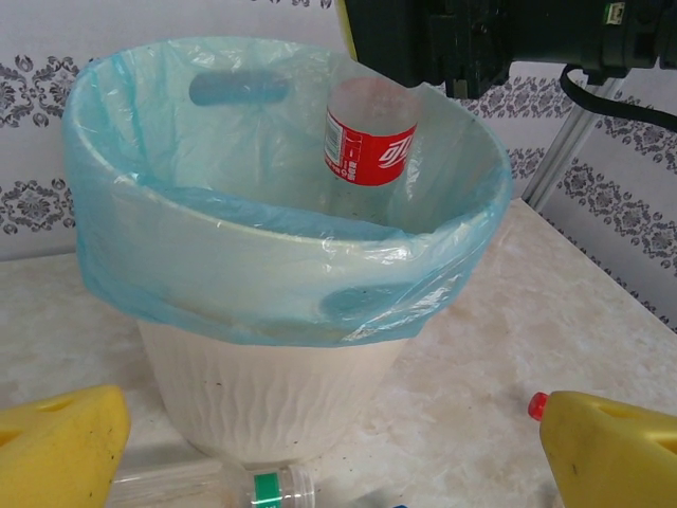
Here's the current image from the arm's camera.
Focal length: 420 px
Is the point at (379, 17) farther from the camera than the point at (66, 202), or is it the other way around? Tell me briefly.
The point at (66, 202) is further away.
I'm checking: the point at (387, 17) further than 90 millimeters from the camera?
yes
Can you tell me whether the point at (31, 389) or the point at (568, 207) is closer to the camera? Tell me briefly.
The point at (31, 389) is in front.
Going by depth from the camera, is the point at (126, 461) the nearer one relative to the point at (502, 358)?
yes
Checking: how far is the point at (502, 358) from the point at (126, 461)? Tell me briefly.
440 millimeters
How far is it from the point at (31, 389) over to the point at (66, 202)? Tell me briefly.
Roughly 214 millimeters in a straight line.
